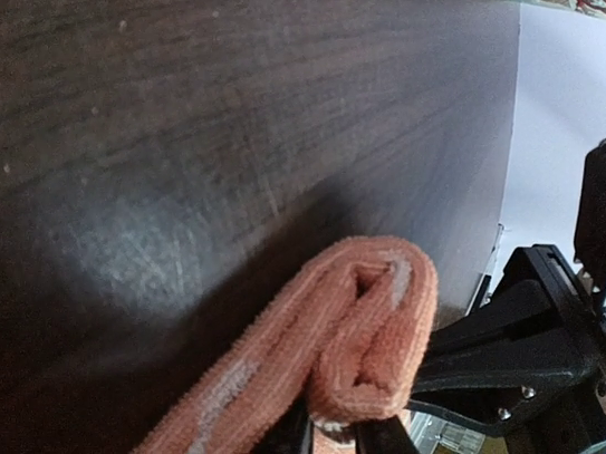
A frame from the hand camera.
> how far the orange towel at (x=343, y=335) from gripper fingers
Roughly 1 in.
